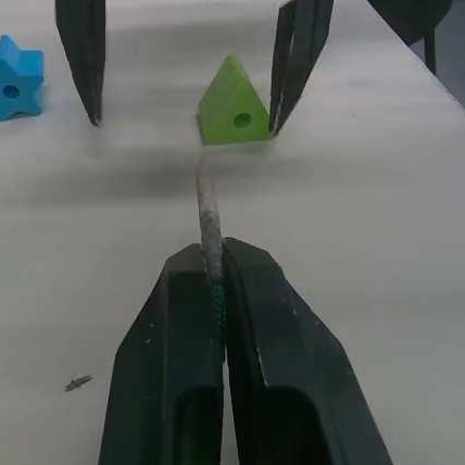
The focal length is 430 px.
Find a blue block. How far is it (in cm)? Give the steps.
Pixel: (9, 76)
Edges: (7, 36), (7, 118)
Size in the image = 118 - 36 = 82 px
Physical size ~ 4.0 cm
Depth = focal length * physical size / size in the image = 430 * 4.0 / 82 = 21.0 cm
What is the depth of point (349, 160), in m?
0.179
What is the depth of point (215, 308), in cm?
7.3
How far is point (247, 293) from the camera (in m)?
0.074
